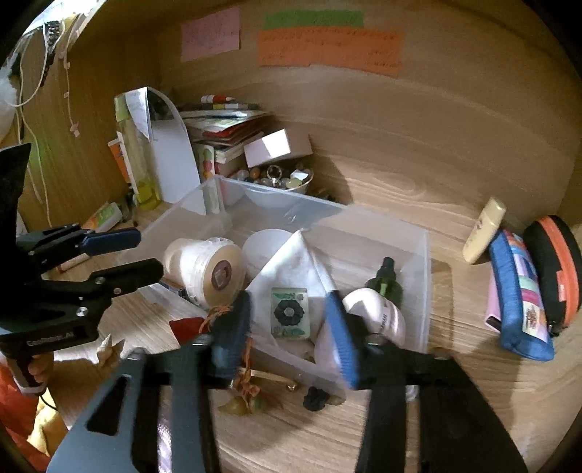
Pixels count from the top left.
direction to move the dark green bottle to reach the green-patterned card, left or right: left
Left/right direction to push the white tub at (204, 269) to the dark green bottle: right.
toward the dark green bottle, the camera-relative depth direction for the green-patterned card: farther
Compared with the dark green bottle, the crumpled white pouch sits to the left in the photo.
